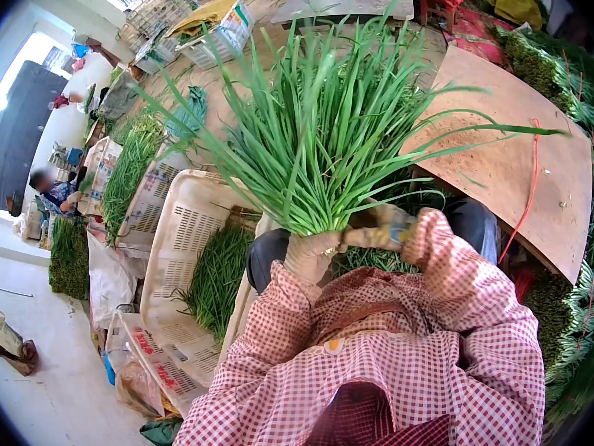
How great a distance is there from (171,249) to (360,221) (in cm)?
77.5

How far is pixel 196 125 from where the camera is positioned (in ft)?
4.15

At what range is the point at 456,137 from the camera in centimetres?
38.8

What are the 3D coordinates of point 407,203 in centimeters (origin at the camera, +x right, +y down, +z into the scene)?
(40.1, -6.9, 75.7)

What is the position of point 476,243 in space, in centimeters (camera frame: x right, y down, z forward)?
(31.6, 3.9, 30.9)

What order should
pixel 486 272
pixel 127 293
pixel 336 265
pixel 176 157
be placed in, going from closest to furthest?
1. pixel 486 272
2. pixel 336 265
3. pixel 176 157
4. pixel 127 293

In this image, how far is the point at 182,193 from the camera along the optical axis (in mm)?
814

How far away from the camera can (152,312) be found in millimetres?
769

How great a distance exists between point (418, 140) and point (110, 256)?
1.79 metres

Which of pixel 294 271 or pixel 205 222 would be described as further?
pixel 205 222

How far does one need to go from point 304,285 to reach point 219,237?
2.474 feet

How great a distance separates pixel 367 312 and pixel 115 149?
203.9cm

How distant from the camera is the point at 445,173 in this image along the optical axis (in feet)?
1.29

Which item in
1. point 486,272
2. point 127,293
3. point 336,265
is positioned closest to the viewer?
point 486,272

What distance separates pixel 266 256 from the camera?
47.6 cm

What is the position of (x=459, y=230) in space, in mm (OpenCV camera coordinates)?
(290, 14, 331)

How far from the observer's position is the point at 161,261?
799 millimetres

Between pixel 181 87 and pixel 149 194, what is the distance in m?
1.19

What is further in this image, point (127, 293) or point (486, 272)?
point (127, 293)

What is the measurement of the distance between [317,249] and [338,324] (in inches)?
5.32

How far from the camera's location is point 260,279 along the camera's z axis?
476mm

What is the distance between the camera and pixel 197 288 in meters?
0.94
